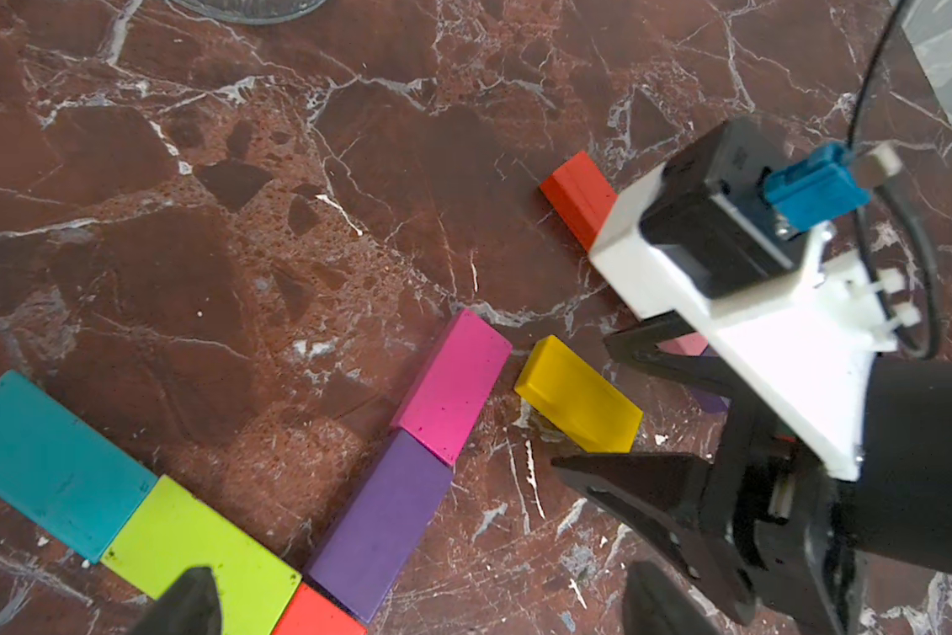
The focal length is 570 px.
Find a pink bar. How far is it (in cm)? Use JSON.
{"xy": [444, 399], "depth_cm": 24.2}
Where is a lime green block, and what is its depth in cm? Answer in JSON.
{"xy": [175, 536], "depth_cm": 19.0}
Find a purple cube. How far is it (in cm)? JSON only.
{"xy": [360, 557], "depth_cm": 20.9}
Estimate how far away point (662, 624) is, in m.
0.079
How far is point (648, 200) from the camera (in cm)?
15.4
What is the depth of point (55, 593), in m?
0.186
